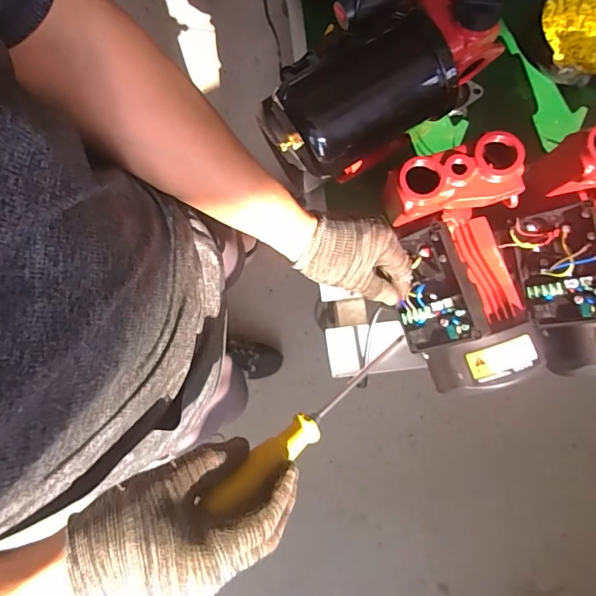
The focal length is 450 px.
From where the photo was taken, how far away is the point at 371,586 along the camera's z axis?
1.283 m

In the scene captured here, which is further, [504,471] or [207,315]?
[504,471]

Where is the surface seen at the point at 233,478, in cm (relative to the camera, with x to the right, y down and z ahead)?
(-4.8, 13.1, 34.3)

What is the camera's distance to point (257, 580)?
130.3 cm

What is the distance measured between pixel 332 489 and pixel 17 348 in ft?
4.040

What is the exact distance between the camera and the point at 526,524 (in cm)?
124.4

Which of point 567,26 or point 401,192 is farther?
point 567,26

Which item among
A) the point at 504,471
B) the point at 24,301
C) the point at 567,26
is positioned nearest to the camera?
the point at 24,301

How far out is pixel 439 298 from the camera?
0.474 m

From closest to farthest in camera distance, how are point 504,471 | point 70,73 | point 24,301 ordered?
point 24,301 → point 70,73 → point 504,471

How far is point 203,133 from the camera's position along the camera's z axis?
0.338 metres

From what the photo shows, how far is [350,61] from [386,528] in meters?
1.233

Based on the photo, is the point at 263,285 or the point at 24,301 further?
the point at 263,285

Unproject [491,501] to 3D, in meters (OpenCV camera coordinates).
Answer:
(0.511, 0.532, 1.253)

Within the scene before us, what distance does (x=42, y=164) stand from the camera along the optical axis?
0.209 metres

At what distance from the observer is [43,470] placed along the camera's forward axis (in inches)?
10.12

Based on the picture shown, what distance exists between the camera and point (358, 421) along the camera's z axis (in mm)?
1325

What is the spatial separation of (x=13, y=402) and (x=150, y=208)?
0.179m

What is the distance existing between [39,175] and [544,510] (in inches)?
55.90

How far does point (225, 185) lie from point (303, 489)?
1.150 metres

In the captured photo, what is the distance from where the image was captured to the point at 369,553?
4.222 ft

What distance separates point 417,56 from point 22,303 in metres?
0.384

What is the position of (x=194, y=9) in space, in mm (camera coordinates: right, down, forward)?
(-340, -945, 1391)
